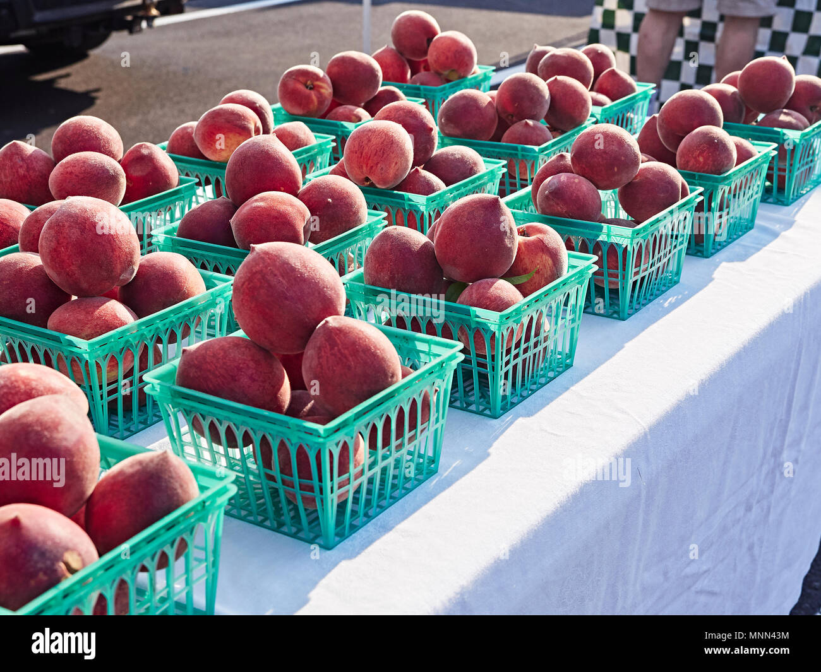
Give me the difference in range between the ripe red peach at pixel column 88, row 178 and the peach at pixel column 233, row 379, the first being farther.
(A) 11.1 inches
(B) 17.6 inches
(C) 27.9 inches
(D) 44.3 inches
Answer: A
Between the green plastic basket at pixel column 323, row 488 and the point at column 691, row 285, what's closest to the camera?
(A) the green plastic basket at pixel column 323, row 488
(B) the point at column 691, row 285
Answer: A
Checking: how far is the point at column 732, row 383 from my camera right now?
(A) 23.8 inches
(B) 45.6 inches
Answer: B
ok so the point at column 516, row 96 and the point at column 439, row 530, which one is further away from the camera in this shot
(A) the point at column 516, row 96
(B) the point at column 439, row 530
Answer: A
